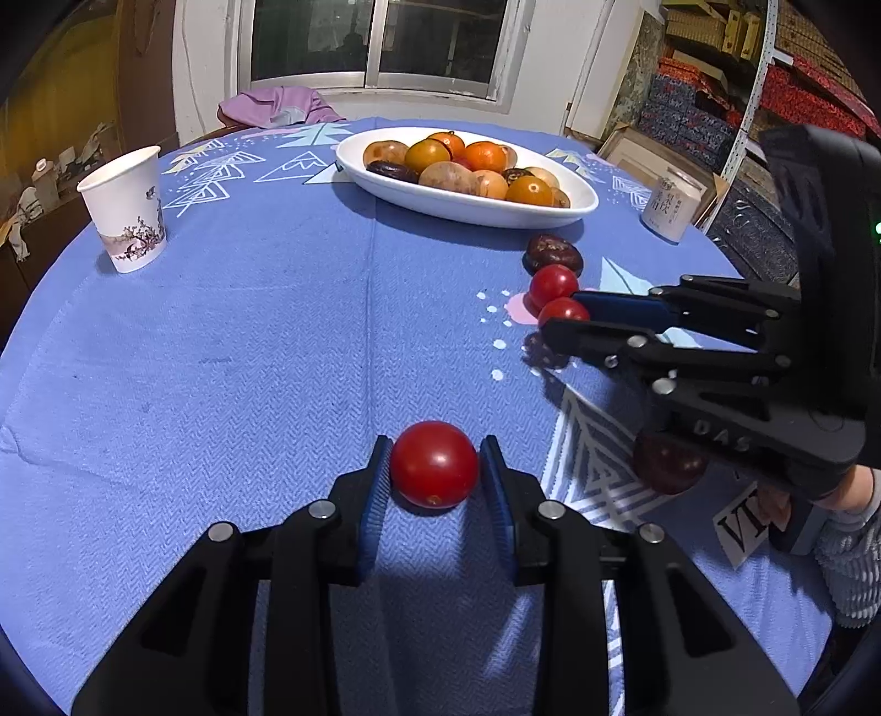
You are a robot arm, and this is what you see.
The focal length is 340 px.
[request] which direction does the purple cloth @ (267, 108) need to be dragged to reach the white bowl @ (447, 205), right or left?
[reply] Right
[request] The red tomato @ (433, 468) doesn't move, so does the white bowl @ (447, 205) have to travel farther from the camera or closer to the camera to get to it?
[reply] Closer
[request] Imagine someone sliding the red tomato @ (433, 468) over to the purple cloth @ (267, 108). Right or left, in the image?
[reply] Left
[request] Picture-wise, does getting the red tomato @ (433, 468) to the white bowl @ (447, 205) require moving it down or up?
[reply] Up
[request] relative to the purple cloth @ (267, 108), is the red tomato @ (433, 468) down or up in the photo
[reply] Down
